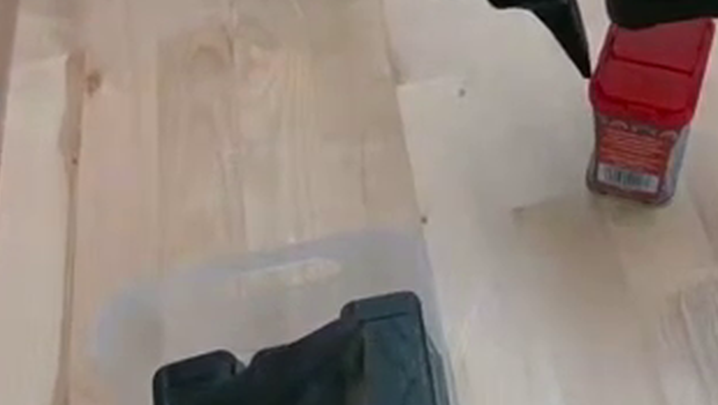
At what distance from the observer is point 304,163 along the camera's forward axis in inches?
17.17

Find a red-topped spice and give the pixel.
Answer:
(649, 107)

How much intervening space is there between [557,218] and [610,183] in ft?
0.110

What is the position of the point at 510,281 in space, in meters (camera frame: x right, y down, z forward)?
(0.077, 0.040, 0.371)

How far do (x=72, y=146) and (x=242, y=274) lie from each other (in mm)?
143

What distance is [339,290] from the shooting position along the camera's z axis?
0.392 metres

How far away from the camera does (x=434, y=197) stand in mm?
405

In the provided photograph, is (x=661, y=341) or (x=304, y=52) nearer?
(x=661, y=341)

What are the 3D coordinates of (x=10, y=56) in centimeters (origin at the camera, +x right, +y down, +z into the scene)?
(-21.5, -9.2, 53.0)

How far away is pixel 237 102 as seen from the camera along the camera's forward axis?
0.468m

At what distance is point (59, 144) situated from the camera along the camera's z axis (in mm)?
484

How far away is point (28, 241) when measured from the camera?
0.453 m

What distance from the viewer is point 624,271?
0.357m

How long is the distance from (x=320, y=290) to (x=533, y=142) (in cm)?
13.9

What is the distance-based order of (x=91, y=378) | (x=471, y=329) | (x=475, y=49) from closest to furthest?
(x=471, y=329)
(x=91, y=378)
(x=475, y=49)

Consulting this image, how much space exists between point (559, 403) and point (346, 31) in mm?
264

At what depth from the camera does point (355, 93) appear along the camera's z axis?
452 millimetres

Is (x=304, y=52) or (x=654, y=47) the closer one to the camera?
(x=654, y=47)
